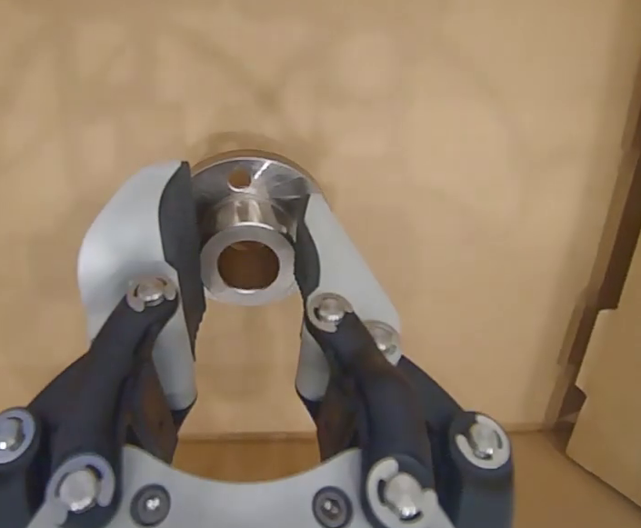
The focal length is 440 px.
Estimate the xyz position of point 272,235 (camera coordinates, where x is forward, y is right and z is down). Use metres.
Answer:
(0.131, -0.014, -0.008)

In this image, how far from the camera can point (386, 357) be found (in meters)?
0.094

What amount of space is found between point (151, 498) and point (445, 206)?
0.478ft

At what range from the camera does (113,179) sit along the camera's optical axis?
146 millimetres

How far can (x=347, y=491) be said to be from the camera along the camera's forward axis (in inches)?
2.71

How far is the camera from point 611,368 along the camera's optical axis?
21.4cm

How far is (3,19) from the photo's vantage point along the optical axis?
11.4cm

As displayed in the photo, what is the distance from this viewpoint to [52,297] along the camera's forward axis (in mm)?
163

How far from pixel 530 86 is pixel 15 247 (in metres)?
0.201

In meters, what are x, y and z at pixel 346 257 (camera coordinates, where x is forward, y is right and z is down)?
(0.115, 0.006, -0.002)

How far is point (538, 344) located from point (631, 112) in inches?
3.99

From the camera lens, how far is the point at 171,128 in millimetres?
143

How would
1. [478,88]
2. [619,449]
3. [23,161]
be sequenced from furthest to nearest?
[619,449], [478,88], [23,161]

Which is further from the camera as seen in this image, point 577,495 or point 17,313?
point 577,495

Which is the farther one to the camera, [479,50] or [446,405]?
[479,50]

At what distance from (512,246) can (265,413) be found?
0.415 ft

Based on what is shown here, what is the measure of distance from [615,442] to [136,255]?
0.711ft

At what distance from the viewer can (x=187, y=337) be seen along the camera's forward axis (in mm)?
99

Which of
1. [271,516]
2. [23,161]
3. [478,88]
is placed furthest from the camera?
[478,88]

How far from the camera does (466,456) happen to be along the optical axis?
80mm

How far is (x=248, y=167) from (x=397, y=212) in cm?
6.6

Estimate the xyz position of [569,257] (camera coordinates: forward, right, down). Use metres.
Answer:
(0.200, 0.099, -0.004)

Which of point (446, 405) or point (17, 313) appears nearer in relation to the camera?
point (446, 405)
